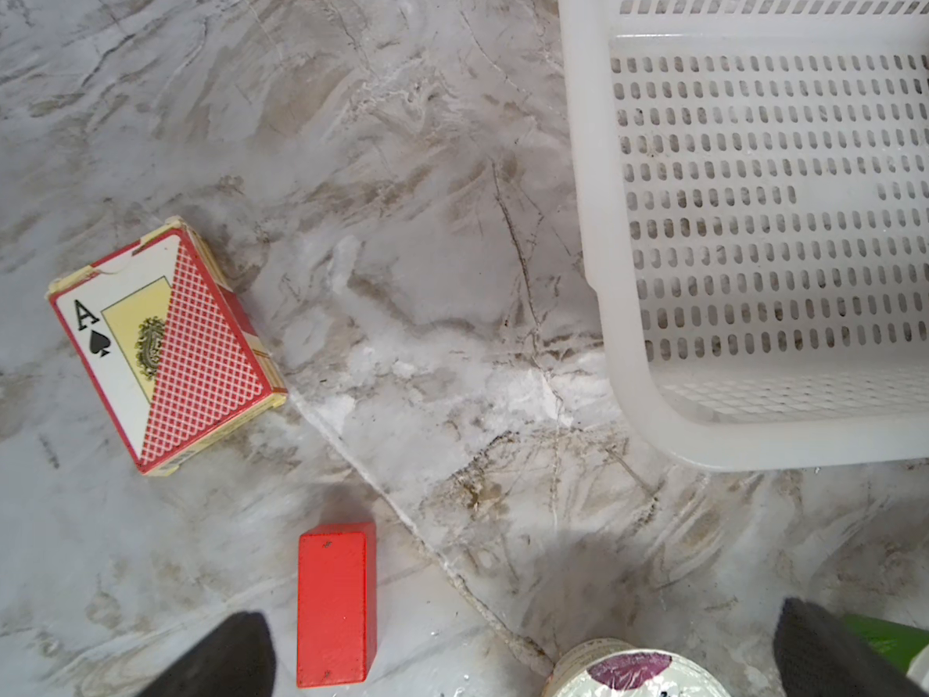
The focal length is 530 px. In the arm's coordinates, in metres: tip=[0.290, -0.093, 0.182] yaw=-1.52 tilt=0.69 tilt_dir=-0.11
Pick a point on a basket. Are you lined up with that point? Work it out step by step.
Basket: pixel (590, 210)
Spot straight below the gripper: (484, 517)
Gap right in the picture ~ 0.030 m
Gap up in the picture ~ 0.106 m
Picture right, in the arm's axes = (cos(yaw), sin(yaw)) = (cos(-1.52), sin(-1.52)) = (0.051, -0.999)
Picture up, in the arm's axes = (-sin(yaw), cos(yaw)) = (0.999, 0.051)
Move = gap right * picture right + gap up * picture up = 0.030 * (0.051, -0.999) + 0.106 * (0.999, 0.051) = (0.107, -0.025) m
Target = tip + move = (0.290, -0.093) + (0.107, -0.025) = (0.397, -0.118) m
Distance to move = sqrt(0.107**2 + (-0.025)**2) = 0.110 m
Lined up (within 0.02 m)? 0.110 >= 0.02, so no
